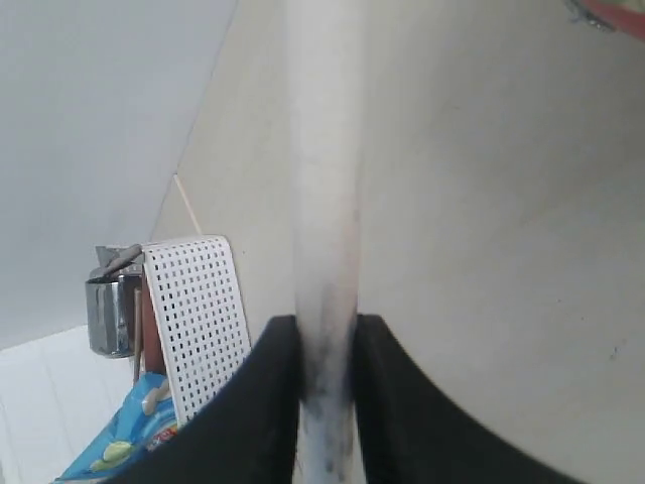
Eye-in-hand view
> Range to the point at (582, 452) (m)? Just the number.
0.247
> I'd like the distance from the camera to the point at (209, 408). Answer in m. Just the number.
0.078
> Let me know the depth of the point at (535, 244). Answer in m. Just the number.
0.247
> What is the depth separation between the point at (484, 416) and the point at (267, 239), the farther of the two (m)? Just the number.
0.169
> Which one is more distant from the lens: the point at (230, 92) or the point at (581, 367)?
point at (230, 92)
